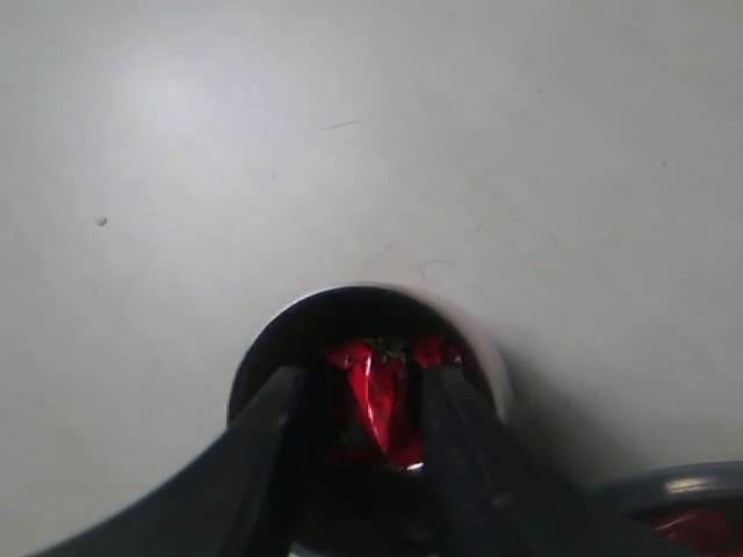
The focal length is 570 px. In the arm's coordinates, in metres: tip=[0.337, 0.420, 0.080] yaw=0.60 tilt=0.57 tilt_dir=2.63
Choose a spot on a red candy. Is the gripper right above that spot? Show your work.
Red candy: pixel (382, 396)
Where the gripper would land: (404, 391)
Offset right in the image ≈ -0.006 m
Offset up in the image ≈ -0.002 m
Image right, in the arm's axes = (cos(yaw), sin(yaw)) = (cos(0.60), sin(0.60)) = (0.825, 0.565)
Image up, in the arm's axes = (-sin(yaw), cos(yaw)) = (-0.565, 0.825)
Move = offset right · image right + offset up · image up = -0.006 · (0.825, 0.565) + (-0.002) · (-0.565, 0.825) = (-0.004, -0.005) m
New position = tip + move = (0.337, 0.420) + (-0.004, -0.005) = (0.333, 0.415) m
Length of the move = √((-0.004)² + (-0.005)²) = 0.006 m
Lined up (within 0.02 m)? 0.006 < 0.02, so yes
